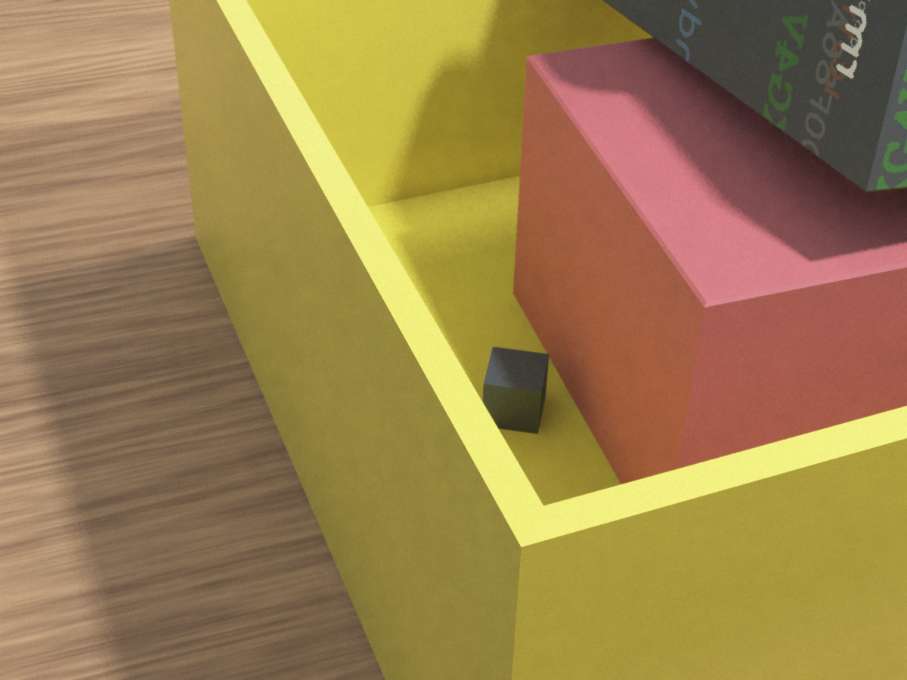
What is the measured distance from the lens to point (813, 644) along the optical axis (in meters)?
0.29

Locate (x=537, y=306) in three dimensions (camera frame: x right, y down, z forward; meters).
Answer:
(0.025, -0.010, 0.453)

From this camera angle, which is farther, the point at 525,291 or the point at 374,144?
the point at 374,144

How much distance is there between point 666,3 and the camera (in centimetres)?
40.0

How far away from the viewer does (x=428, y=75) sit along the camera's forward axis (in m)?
0.48

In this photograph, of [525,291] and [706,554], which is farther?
[525,291]

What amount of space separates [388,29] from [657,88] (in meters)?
0.10

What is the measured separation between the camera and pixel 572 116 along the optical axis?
0.40m

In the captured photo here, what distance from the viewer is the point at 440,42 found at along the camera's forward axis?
47.9 centimetres

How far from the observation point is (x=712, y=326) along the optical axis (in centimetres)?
34.1

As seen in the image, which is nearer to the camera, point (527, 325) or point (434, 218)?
point (527, 325)

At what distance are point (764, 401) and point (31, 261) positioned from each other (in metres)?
0.25

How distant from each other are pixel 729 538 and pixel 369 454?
0.312ft

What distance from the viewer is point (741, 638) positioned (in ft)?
0.92

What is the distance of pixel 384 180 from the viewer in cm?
50.5

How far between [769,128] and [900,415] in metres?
0.15

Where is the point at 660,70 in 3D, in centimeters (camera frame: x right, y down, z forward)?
(5.7, -7.4, 41.4)
